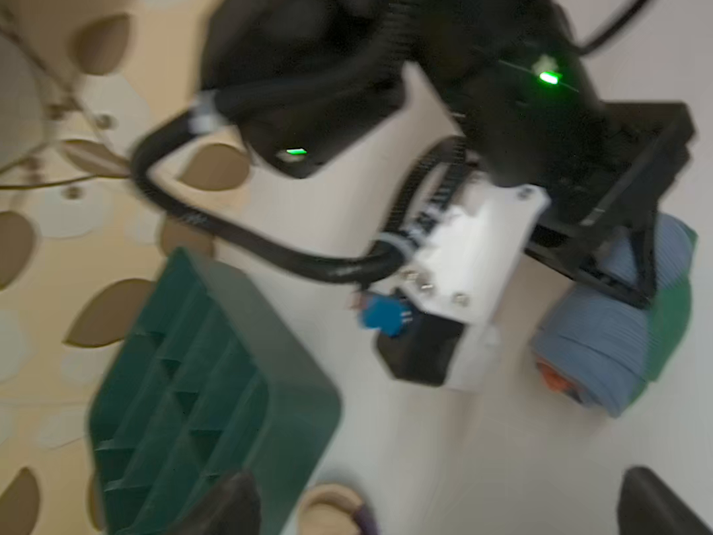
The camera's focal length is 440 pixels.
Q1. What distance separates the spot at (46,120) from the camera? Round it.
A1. 57cm

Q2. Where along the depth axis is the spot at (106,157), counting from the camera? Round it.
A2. 61cm

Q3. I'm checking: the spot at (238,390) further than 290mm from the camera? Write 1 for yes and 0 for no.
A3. 1

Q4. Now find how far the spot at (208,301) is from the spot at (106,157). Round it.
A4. 23cm

